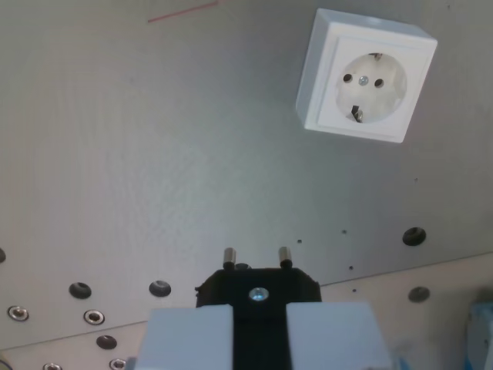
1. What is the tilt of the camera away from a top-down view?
Roughly 28°.
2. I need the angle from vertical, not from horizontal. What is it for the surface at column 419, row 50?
Roughly 71°.
